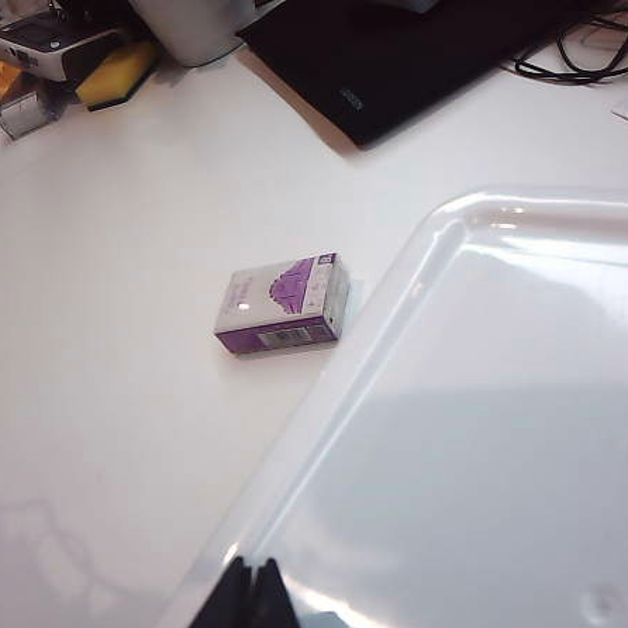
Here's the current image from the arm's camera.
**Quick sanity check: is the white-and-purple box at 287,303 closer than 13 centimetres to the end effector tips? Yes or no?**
No.

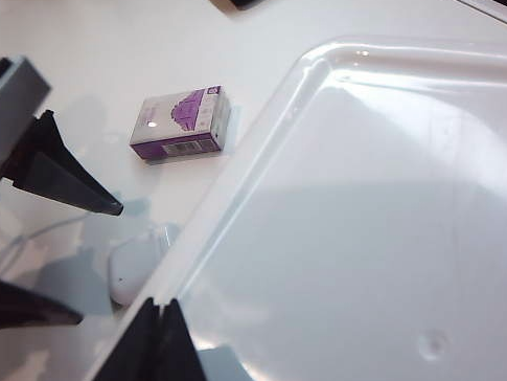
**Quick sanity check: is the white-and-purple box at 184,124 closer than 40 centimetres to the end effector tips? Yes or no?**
Yes.

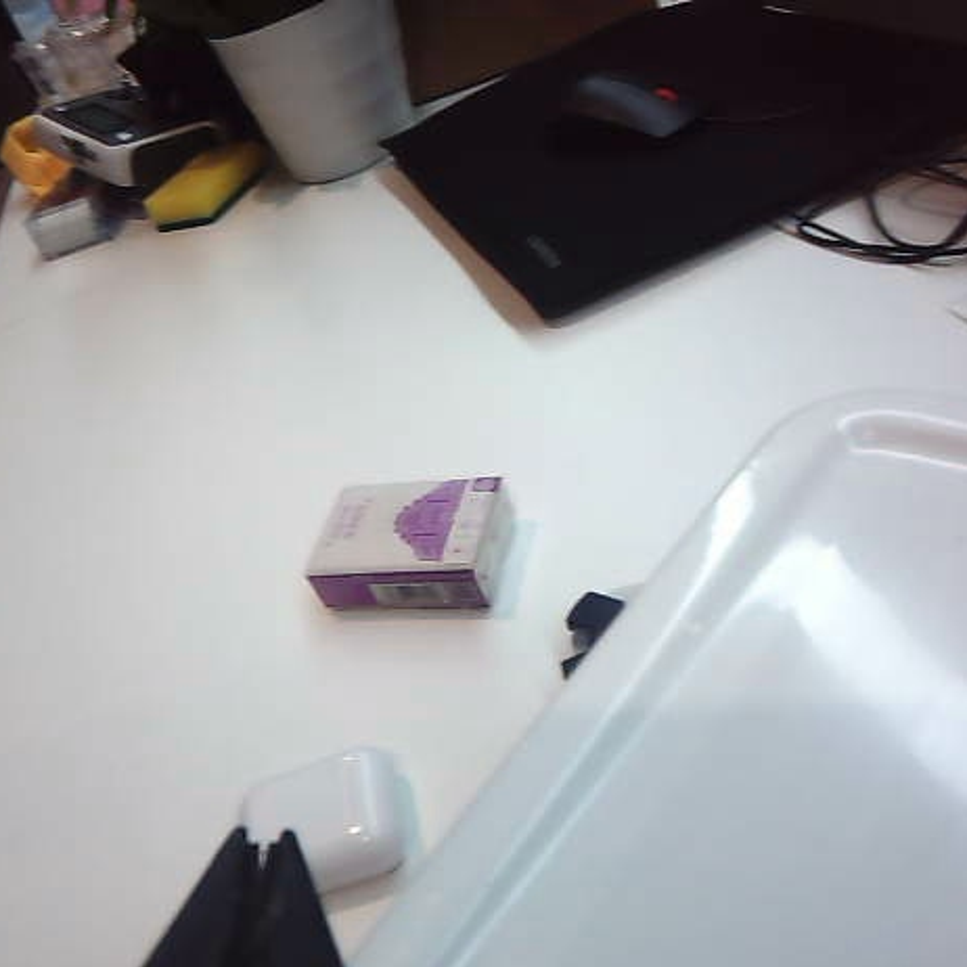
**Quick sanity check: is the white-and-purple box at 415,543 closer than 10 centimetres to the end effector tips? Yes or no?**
No.

